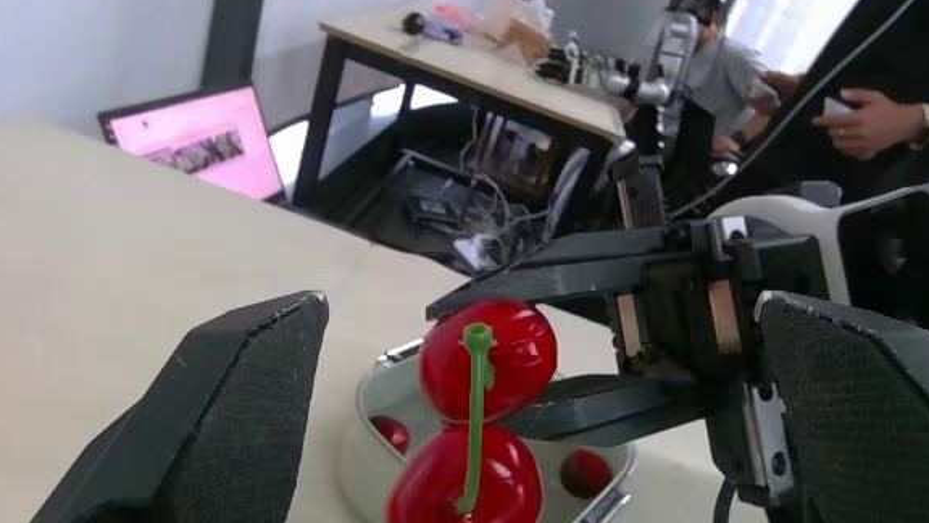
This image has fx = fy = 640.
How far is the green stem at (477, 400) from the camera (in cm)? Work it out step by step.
Actual span ≈ 3.3 cm
Endpoints: (473, 509), (480, 324)
Span in the image = √((480 - 473)² + (509 - 324)²) = 185 px
Depth = focal length × actual span / span in the image = 640 × 3.3 / 185 = 11.4 cm
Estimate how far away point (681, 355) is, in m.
0.18
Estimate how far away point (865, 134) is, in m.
0.92
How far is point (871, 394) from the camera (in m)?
0.07
